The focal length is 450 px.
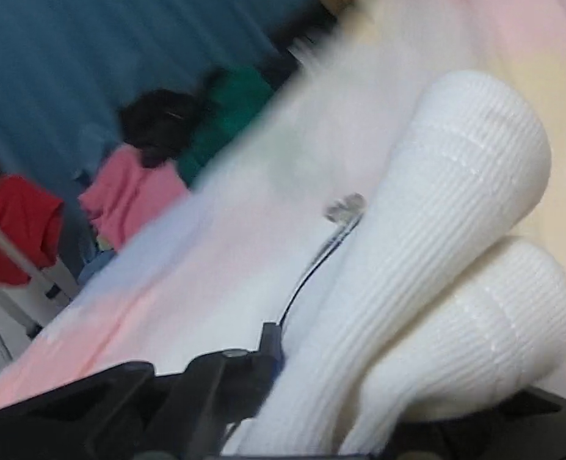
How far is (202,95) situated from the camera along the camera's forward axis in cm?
124.6

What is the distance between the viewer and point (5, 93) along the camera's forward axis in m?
1.315

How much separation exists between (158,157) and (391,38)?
911mm

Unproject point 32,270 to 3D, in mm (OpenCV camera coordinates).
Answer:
(-725, 119, 1175)

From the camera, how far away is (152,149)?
1.248 meters

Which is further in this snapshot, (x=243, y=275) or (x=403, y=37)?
(x=403, y=37)

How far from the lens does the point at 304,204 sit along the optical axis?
1.131ft

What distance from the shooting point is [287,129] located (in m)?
0.476

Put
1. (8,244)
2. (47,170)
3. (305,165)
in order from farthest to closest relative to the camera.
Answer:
(47,170), (8,244), (305,165)

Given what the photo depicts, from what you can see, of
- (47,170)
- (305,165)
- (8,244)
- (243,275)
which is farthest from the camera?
(47,170)

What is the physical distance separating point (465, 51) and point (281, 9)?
1429 millimetres

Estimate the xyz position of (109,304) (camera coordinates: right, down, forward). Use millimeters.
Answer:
(-165, 71, 408)

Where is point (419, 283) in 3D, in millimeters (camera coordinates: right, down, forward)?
(20, 8, 65)

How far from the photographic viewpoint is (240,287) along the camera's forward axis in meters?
0.302

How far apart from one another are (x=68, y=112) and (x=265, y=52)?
74.6 centimetres

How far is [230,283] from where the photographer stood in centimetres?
31.3

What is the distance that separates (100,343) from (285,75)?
94.4 cm

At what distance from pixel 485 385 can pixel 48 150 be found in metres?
1.611

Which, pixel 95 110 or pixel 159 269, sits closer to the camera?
pixel 159 269

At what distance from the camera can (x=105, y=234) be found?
122.8 centimetres

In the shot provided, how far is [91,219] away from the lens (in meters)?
1.303

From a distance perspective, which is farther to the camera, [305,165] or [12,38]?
[12,38]

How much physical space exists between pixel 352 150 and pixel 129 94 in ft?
4.395
